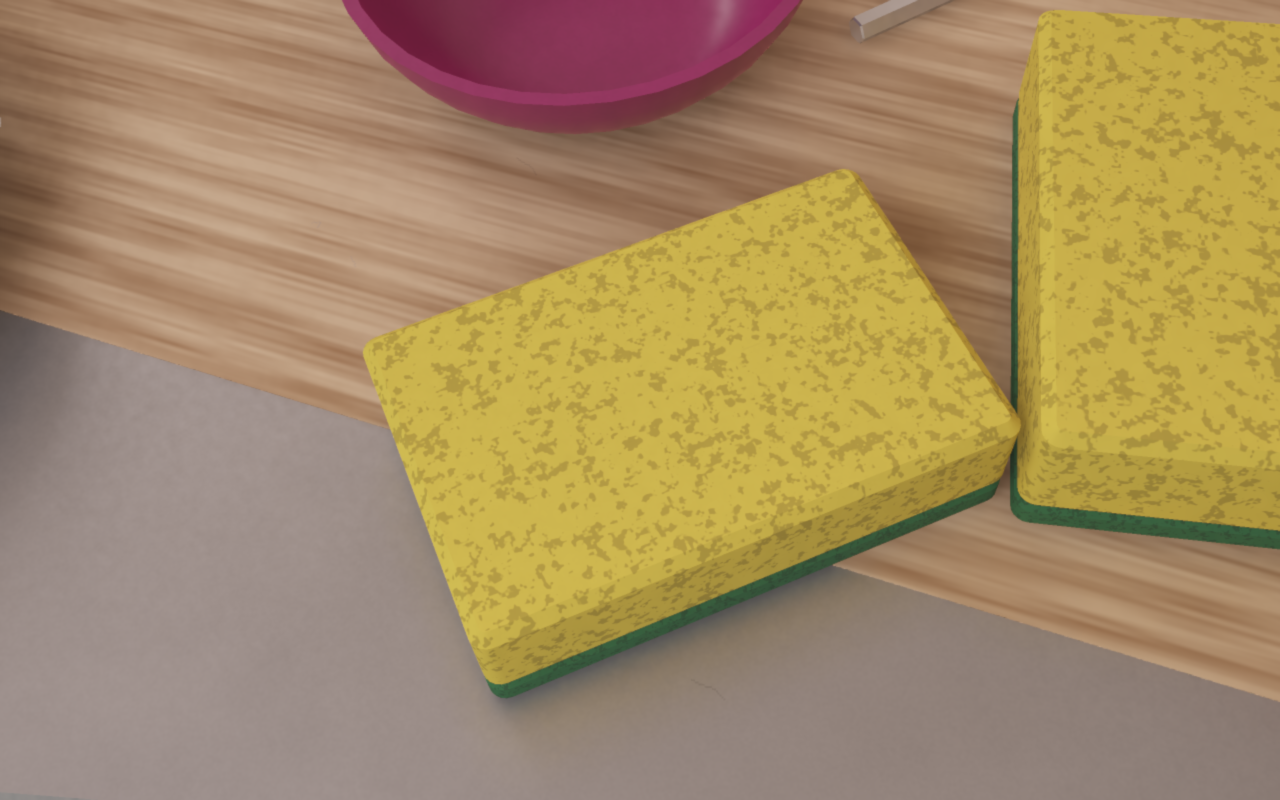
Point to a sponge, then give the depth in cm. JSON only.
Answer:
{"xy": [685, 426], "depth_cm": 22.3}

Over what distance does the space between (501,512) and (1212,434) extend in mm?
113

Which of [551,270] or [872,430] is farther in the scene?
[551,270]

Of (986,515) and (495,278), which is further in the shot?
(495,278)

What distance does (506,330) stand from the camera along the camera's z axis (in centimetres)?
23.4

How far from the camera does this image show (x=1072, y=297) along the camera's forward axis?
0.227 m

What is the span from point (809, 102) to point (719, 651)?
4.97 inches

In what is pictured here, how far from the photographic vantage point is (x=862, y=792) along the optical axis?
0.216m

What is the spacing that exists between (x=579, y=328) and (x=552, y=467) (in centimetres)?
2.7

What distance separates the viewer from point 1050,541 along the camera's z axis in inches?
9.33

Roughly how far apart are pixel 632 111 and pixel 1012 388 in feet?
0.291

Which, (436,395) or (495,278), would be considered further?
(495,278)

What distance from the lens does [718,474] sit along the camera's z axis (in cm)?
21.8

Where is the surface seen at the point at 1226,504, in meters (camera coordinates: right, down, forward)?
(0.096, 0.017, 0.222)

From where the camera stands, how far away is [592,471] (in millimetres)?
219

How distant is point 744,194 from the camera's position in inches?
11.04

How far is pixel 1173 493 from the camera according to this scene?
0.222 meters

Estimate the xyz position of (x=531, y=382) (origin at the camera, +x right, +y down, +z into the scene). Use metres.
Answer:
(-0.018, -0.003, 0.228)
